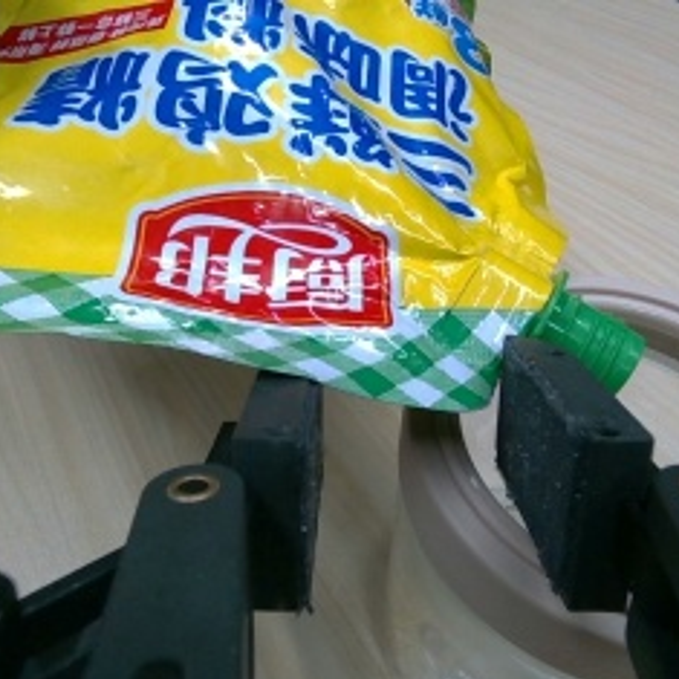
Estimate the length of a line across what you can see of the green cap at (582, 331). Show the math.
Physical span ~ 1.9 cm
Opposite edges: (547, 307), (635, 368)
Apparent span = sqrt((635 - 547)**2 + (368 - 307)**2) = 107 px
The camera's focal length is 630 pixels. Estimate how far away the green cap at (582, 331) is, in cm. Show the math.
Depth = focal length * physical span / apparent span = 630 * 1.9 / 107 = 11.2 cm
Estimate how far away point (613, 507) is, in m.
0.070
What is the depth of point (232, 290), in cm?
10.1
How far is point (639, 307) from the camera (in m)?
0.132
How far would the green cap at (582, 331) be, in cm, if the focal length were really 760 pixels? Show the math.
Depth = focal length * physical span / apparent span = 760 * 1.9 / 107 = 13.5 cm
